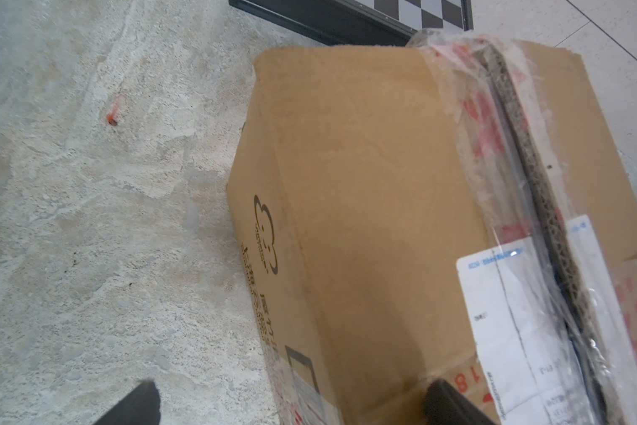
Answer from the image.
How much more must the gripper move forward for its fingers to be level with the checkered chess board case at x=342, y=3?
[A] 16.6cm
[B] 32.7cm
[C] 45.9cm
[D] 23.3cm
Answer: D
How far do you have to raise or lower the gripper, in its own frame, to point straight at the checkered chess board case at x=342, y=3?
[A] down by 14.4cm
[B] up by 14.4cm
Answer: B
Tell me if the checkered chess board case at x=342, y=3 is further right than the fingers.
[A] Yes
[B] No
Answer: A
